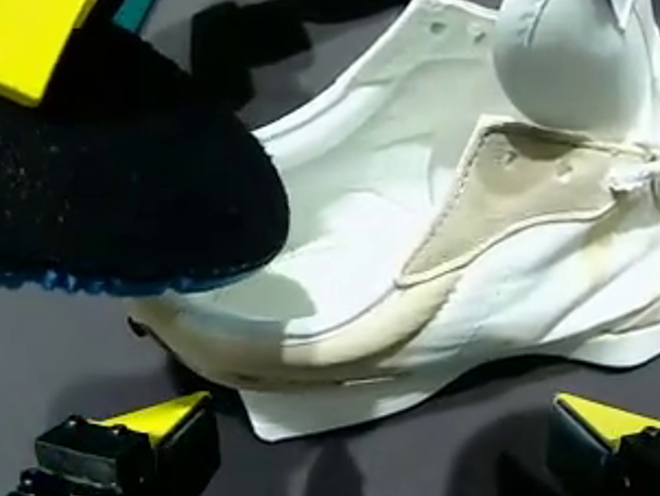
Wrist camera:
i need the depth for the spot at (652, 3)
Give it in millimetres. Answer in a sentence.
It's 264 millimetres away.
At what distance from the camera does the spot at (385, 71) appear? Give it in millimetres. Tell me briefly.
About 134 millimetres.
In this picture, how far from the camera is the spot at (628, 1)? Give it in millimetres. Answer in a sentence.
It's about 68 millimetres away.
